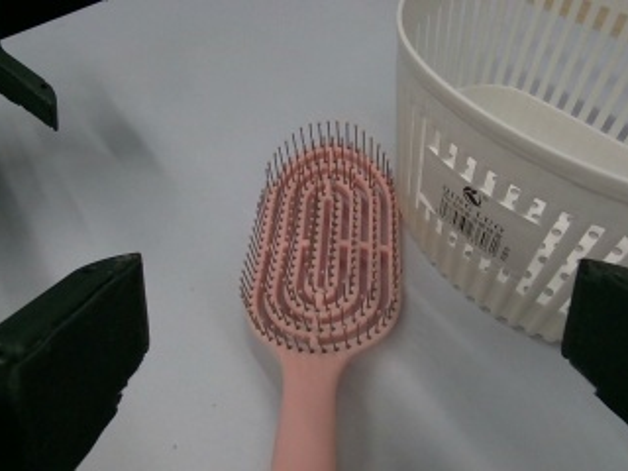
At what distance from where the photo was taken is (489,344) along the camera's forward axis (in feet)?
0.60

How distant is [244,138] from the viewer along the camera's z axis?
27.6 cm

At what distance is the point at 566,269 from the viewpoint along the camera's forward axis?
0.467 feet

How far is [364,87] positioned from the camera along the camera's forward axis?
0.959ft

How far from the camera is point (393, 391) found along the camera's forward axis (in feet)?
0.58

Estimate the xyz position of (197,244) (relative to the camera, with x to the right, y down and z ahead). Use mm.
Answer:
(-63, 5, 231)

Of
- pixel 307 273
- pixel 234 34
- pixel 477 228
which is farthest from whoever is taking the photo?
pixel 234 34

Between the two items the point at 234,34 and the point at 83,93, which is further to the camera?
the point at 234,34

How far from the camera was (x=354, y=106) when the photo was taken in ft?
0.92

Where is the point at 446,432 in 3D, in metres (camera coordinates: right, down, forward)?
(0.051, 0.077, 0.166)

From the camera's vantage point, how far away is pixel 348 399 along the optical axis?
0.18 metres

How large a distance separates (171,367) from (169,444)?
3.2cm

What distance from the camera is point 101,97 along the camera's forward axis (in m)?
0.32

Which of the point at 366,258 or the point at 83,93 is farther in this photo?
the point at 83,93

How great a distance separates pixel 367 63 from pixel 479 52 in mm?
100

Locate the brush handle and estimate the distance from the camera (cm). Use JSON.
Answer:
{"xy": [311, 413], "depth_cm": 15.4}

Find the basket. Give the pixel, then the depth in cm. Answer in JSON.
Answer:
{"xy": [574, 177], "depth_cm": 11.1}

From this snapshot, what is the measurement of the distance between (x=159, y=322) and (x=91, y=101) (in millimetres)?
207

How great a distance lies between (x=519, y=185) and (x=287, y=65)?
0.24 metres
